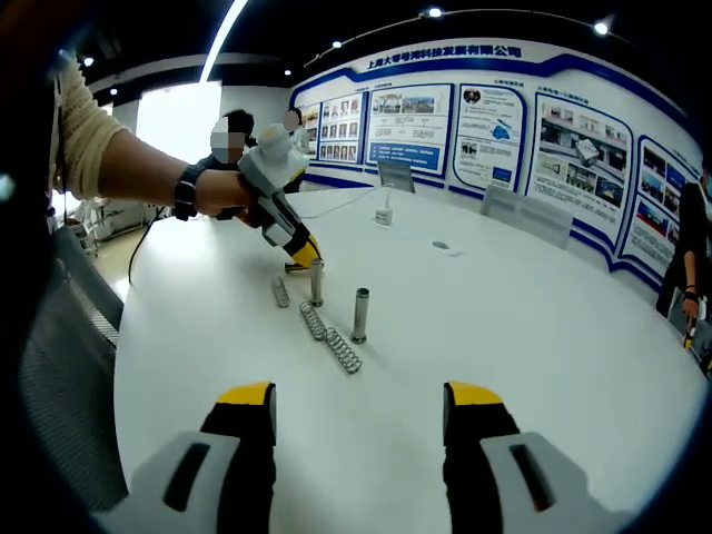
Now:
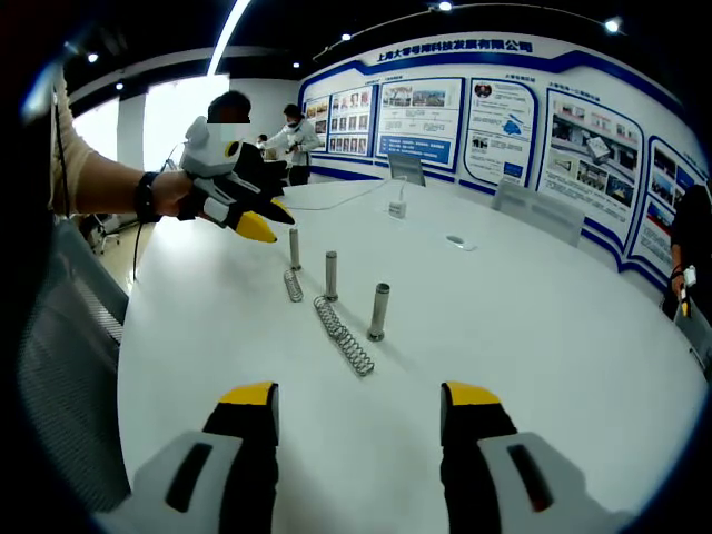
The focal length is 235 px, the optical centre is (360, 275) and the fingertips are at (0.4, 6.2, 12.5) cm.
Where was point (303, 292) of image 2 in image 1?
[290, 298]
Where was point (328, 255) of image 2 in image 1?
[314, 262]
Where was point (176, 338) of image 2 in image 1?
[170, 342]
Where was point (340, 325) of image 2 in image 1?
[325, 329]
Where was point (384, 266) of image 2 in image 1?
[371, 272]
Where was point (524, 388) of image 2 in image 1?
[519, 388]
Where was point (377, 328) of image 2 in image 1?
[359, 332]
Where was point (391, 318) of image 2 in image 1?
[371, 323]
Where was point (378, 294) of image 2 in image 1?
[359, 298]
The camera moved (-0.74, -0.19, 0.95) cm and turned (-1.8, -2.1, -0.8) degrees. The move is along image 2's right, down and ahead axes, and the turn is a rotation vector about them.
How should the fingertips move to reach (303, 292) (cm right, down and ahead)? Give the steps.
Match in image 1: (290, 298)
Lens distortion: small
With the camera's turn undone = (290, 298) rotated by (1.8, 2.1, 0.8) degrees = (299, 289)
Parallax in x = 299 - 303 = -4 px, too small to triangulate
Depth by eye ≈ 27.4 cm
Right of the camera = (x - centre x) * depth / focal length = (303 - 360) * 27.4 / 235 = -6.6 cm
Down from the camera = (y - centre y) * depth / focal length = (292 - 275) * 27.4 / 235 = 2.0 cm
From the fingertips = (right, down, depth) - fingertips = (-6.6, 2.0, 27.4) - (0.4, 6.2, 12.5) = (-7.0, -4.2, 14.9) cm
Is that point where the fingertips would close? no
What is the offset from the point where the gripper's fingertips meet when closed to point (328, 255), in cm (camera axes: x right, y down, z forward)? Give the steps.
Match in image 1: (314, 262)
Lens distortion: small
With the camera's turn undone = (314, 262) rotated by (1.8, 2.1, 0.8) degrees = (323, 254)
Parallax in x = 323 - 328 = -5 px, too small to triangulate
Depth by eye ≈ 23.7 cm
Right of the camera = (x - centre x) * depth / focal length = (328 - 360) * 23.7 / 235 = -3.2 cm
Down from the camera = (y - centre y) * depth / focal length = (255 - 275) * 23.7 / 235 = -2.0 cm
From the fingertips = (right, down, depth) - fingertips = (-3.2, -2.0, 23.7) - (0.4, 6.2, 12.5) = (-3.6, -8.2, 11.2) cm
Is that point where the fingertips would close? no
